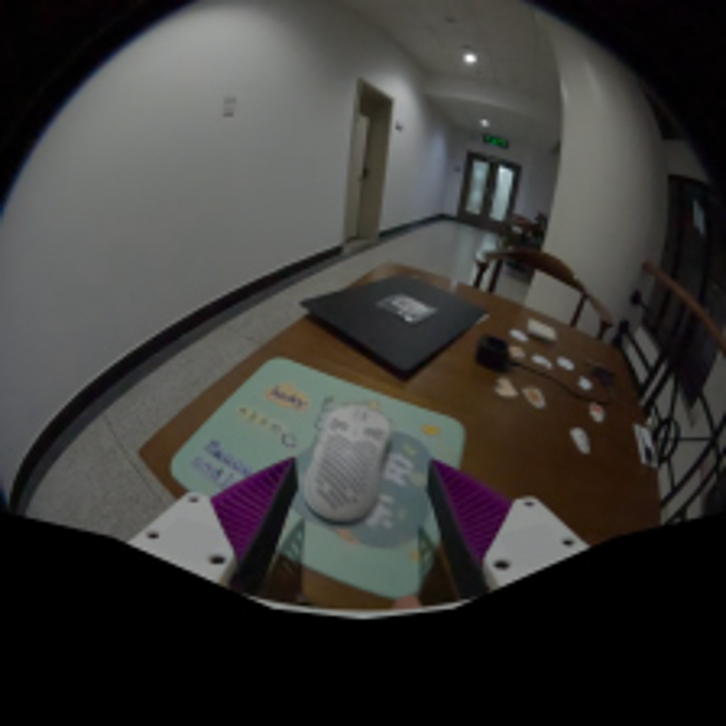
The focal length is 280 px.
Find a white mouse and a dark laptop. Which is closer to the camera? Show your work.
White mouse: pixel (341, 481), depth ≈ 21.8 cm
Dark laptop: pixel (403, 322), depth ≈ 46.1 cm
Compare the depths: 21.8 < 46.1
Closer: white mouse
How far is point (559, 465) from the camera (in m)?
0.27
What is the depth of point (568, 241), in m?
1.14
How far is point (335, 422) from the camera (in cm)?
25.7
